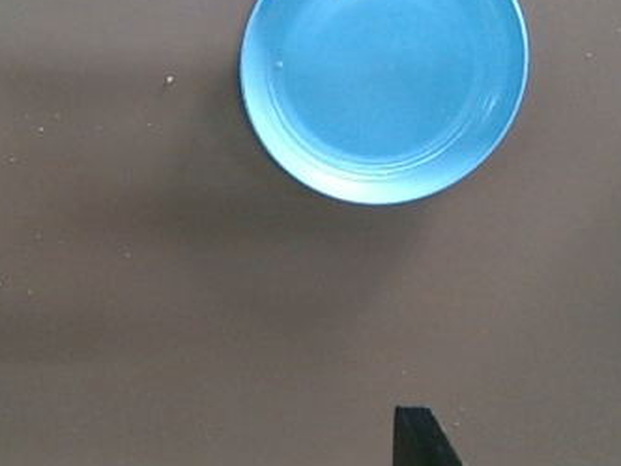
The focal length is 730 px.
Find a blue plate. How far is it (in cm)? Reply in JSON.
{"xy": [386, 55], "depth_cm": 51.6}
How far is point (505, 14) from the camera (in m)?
0.493
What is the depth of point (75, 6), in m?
0.515
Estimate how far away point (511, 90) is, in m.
0.506
